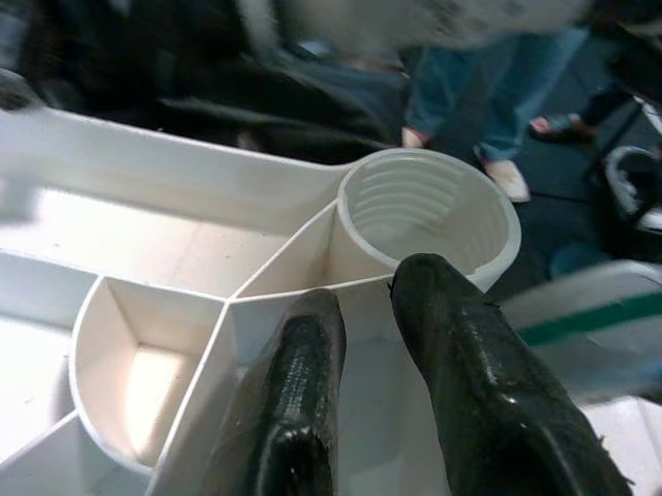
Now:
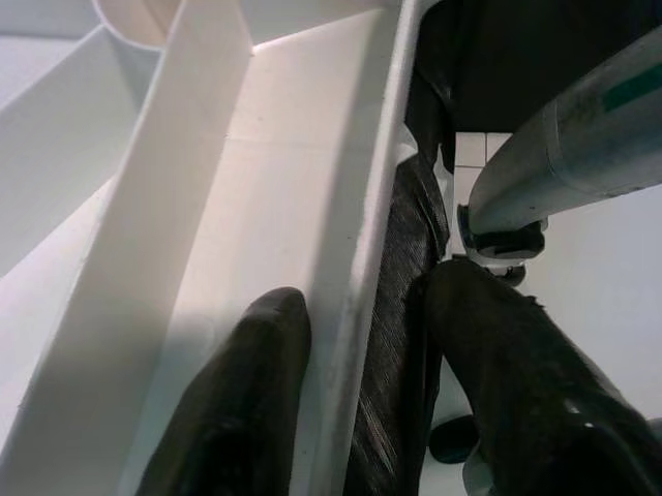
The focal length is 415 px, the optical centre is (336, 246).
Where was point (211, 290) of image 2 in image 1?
out of view
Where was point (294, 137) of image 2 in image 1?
hidden
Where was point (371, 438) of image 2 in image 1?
out of view
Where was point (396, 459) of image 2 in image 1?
on the gripper
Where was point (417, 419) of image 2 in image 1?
out of view
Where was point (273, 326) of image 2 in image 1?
on the gripper
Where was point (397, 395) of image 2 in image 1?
out of view
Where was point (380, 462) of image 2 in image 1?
out of view
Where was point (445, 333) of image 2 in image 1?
on the gripper
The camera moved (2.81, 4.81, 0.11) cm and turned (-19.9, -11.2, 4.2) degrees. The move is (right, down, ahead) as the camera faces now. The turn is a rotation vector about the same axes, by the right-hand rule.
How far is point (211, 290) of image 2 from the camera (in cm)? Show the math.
In image 1: out of view, so can't triangulate
Depth by eye ≈ 13.8 cm
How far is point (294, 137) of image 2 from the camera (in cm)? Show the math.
In image 1: hidden, so can't triangulate
Depth by eye ≈ 15.0 cm
